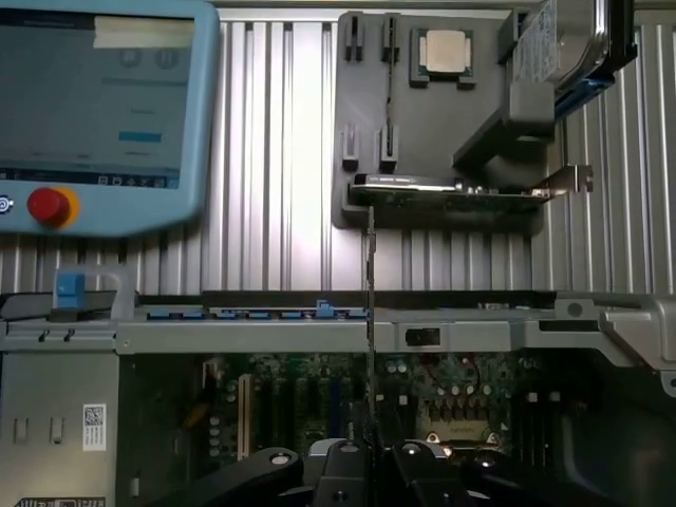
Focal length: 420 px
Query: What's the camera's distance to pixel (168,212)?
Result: 369 millimetres or so.
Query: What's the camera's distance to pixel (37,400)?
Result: 233 millimetres or so.
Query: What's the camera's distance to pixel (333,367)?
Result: 383 millimetres or so.
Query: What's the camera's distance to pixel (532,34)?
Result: 353 millimetres or so.
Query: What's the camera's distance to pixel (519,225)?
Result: 410 millimetres or so.
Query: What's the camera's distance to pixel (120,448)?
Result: 238 millimetres or so.
